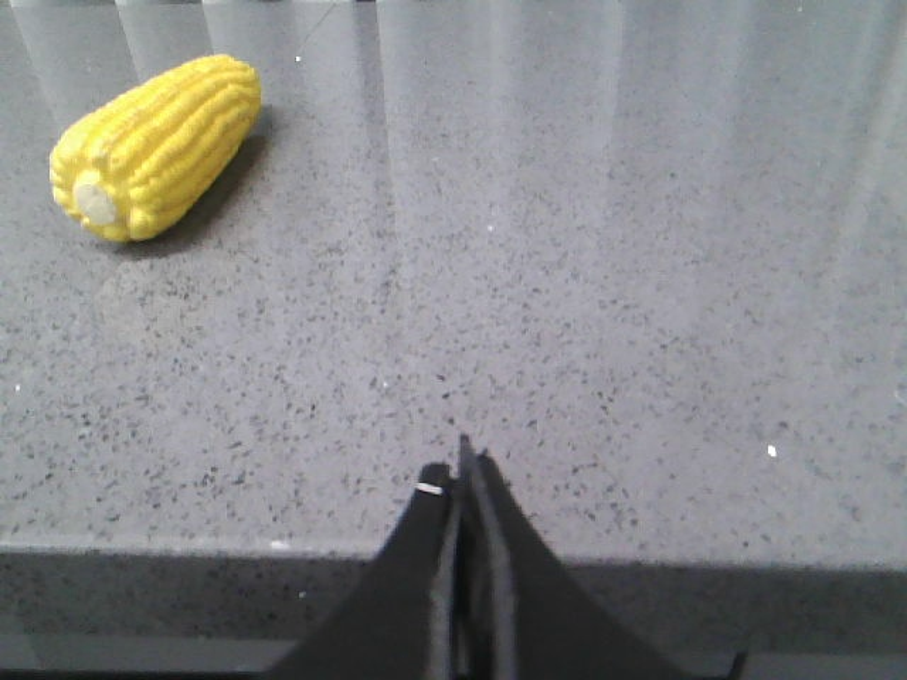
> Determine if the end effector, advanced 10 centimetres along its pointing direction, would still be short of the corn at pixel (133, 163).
yep
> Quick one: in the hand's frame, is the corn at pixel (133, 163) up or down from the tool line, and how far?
It's 1.3 inches up.
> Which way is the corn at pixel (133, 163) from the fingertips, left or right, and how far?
4.9 inches to the left, approximately.
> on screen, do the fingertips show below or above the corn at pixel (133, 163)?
The fingertips appear below the corn at pixel (133, 163) in the image.
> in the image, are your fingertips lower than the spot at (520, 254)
Yep.
